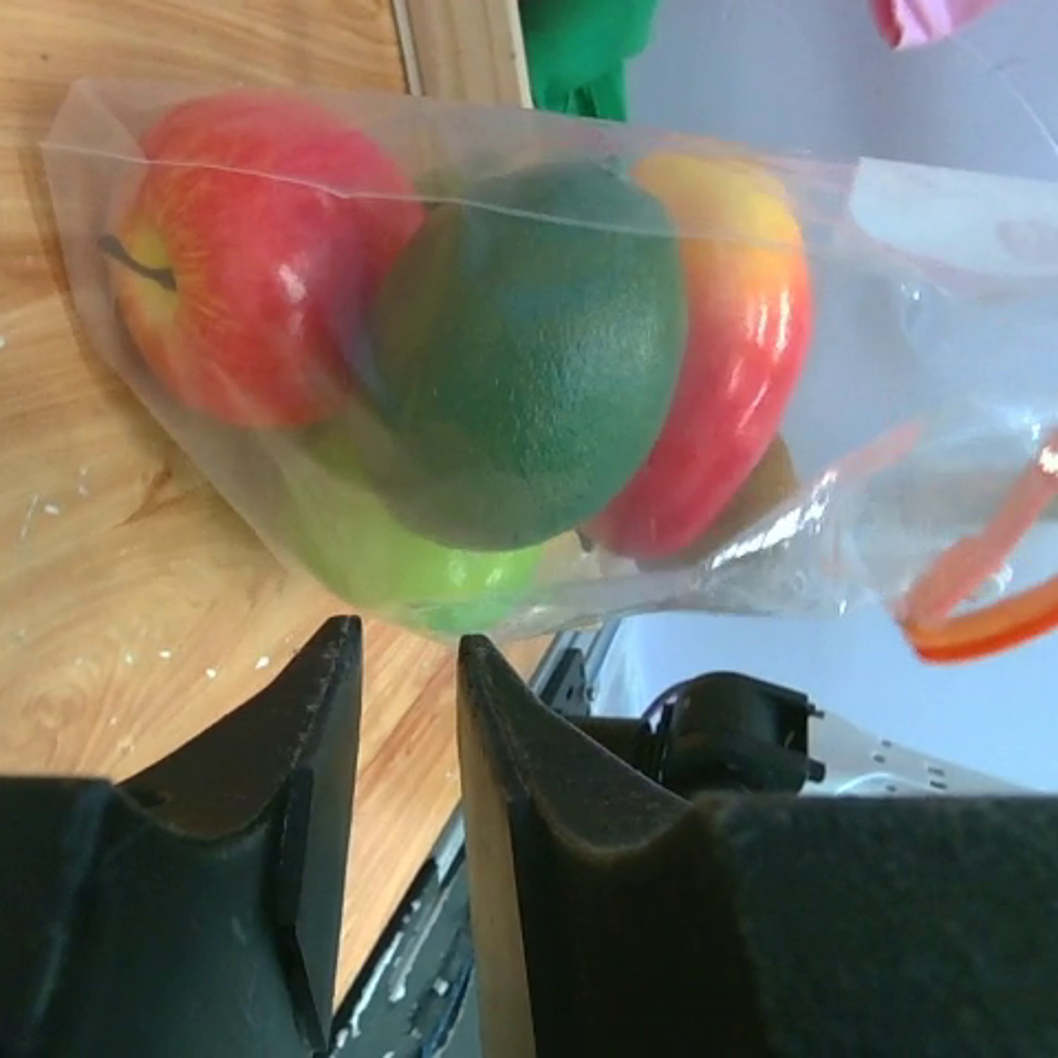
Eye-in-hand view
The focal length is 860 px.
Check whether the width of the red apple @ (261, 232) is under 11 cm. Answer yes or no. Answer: yes
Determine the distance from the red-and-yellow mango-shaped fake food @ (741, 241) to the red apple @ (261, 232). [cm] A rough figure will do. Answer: 10
